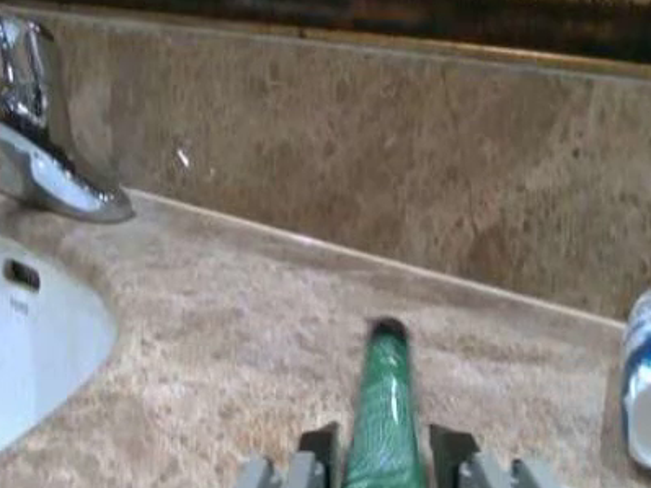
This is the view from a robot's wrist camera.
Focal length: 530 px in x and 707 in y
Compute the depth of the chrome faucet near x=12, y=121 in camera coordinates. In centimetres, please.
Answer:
roughly 44.0 cm
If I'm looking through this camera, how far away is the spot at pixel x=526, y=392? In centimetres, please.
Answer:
roughly 27.1 cm
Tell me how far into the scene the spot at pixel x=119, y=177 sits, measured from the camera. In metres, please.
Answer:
roughly 0.543 m
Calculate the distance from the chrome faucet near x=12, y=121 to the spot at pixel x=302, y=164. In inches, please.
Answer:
roughly 9.1 in
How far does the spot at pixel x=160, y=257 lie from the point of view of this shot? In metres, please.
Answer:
roughly 0.401 m
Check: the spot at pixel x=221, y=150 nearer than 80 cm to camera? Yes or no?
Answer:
yes
